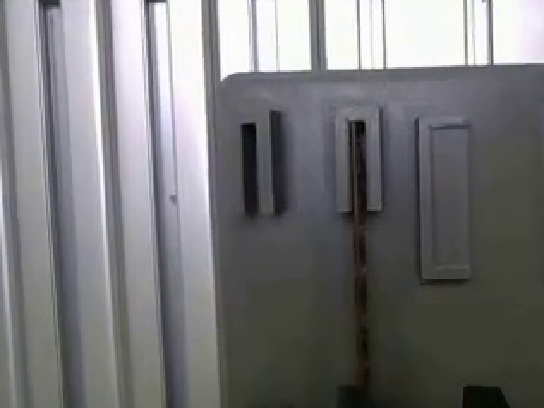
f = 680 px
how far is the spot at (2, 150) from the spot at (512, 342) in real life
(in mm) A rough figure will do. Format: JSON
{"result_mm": 203}
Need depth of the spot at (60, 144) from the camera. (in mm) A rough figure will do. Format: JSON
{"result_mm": 267}
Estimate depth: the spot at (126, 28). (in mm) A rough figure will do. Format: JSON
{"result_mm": 259}
